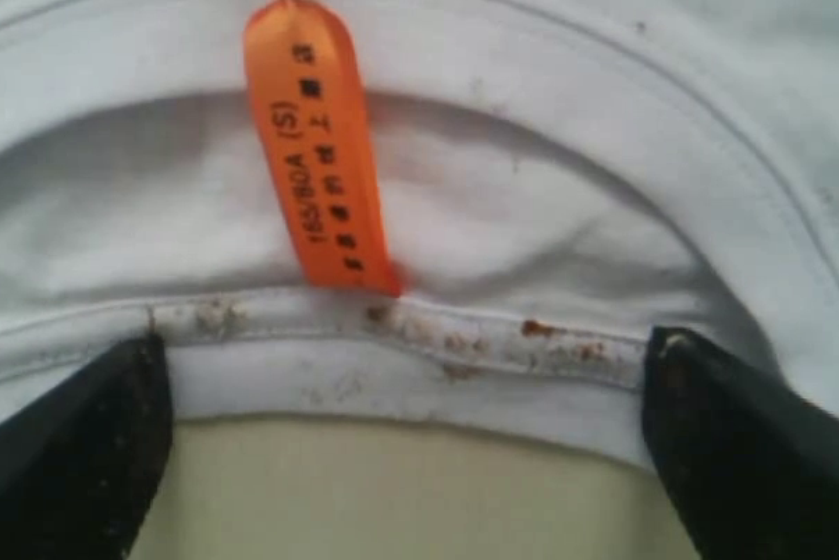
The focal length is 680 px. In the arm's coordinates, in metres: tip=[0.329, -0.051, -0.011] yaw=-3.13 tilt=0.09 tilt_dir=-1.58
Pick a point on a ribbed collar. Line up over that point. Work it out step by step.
Ribbed collar: pixel (415, 378)
Where the gripper would land: (406, 375)
Gap right in the image: about 0.001 m
Gap up in the image: about -0.001 m
Image right, in the arm's axes = (cos(yaw), sin(yaw)) = (cos(-3.13), sin(-3.13)) = (-1.000, -0.012)
Image up, in the arm's axes = (-sin(yaw), cos(yaw)) = (0.012, -1.000)
Move = gap right * image right + gap up * image up = 0.001 * (-1.000, -0.012) + (-0.001) * (0.012, -1.000) = (-0.001, 0.001) m
New position = tip + move = (0.329, -0.051) + (-0.001, 0.001) = (0.328, -0.050) m
Distance to move = sqrt((-0.001)^2 + 0.001^2) = 0.001 m
Lined up to begin with (within 0.02 m)? 0.001 < 0.02, so yes
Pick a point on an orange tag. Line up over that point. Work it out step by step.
Orange tag: pixel (317, 146)
Where the gripper would land: (406, 375)
Gap right in the image: about -0.013 m
Gap up in the image: about 0.044 m
Image right, in the arm's axes = (cos(yaw), sin(yaw)) = (cos(-3.13), sin(-3.13)) = (-1.000, -0.012)
Image up, in the arm's axes = (-sin(yaw), cos(yaw)) = (0.012, -1.000)
Move = gap right * image right + gap up * image up = -0.013 * (-1.000, -0.012) + 0.044 * (0.012, -1.000) = (0.014, -0.044) m
New position = tip + move = (0.329, -0.051) + (0.014, -0.044) = (0.343, -0.095) m
Distance to move = sqrt(0.014^2 + (-0.044)^2) = 0.046 m
Lined up to begin with (within 0.02 m)? 0.046 >= 0.02, so no
